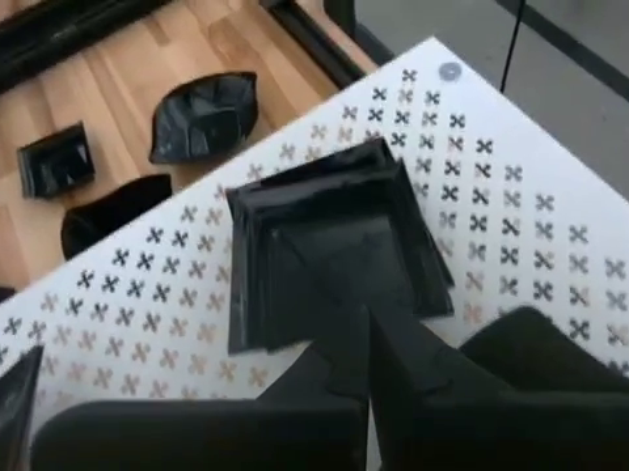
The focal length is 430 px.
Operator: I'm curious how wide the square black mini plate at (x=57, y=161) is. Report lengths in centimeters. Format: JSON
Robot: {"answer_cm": 6.2}
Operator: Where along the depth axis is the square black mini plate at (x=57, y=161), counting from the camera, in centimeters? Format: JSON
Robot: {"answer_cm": 35.8}
